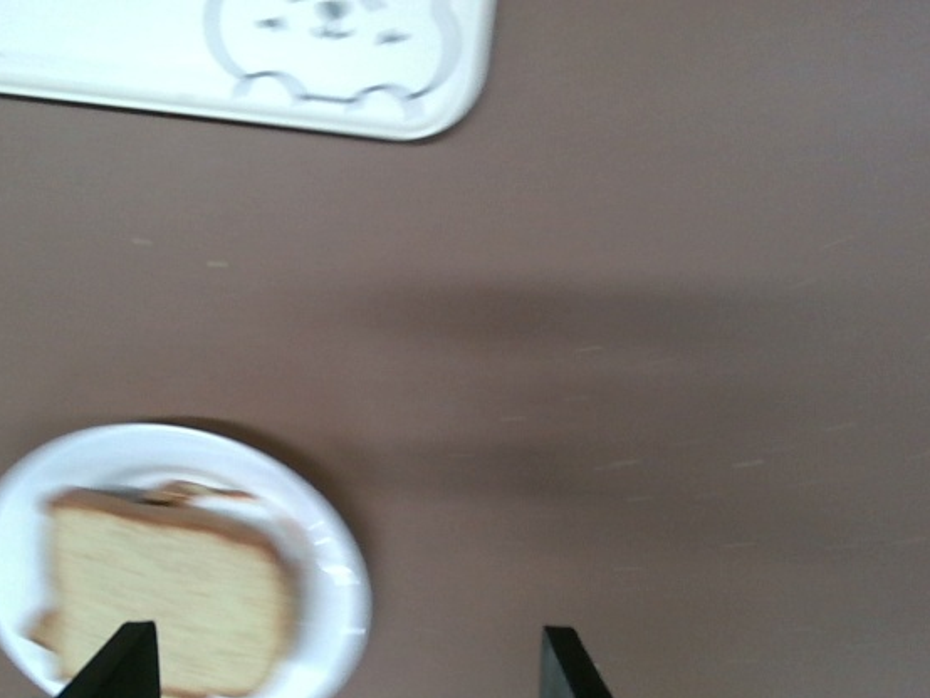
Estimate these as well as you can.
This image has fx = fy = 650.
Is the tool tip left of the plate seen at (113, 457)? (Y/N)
N.

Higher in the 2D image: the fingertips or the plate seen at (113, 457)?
The plate seen at (113, 457).

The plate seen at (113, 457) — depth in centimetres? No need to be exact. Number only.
36

